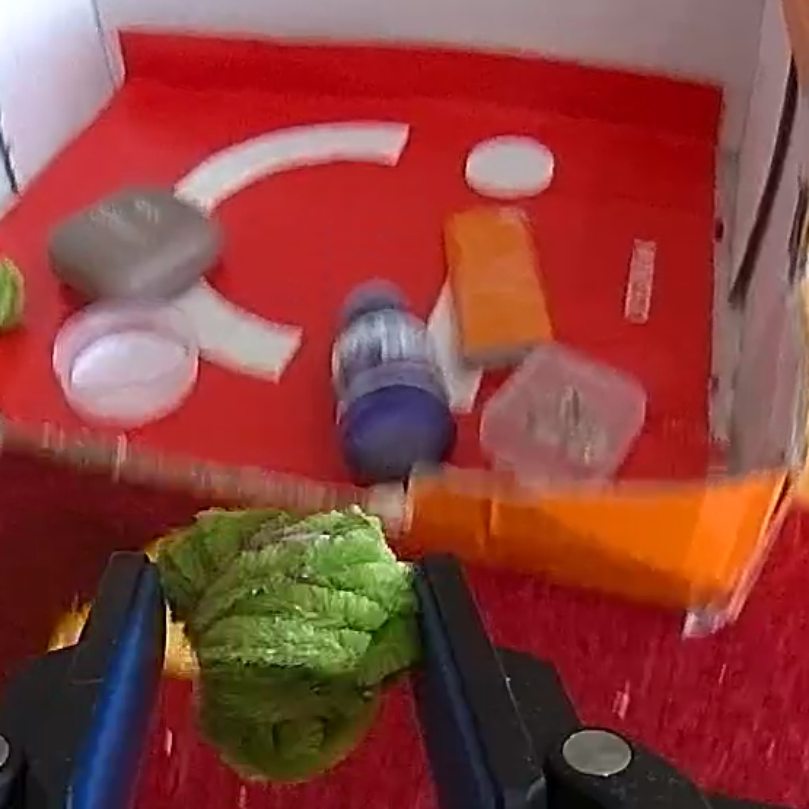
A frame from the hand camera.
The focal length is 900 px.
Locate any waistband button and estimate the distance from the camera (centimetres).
Waistband button not found.

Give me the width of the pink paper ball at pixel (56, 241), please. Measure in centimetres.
Not visible.

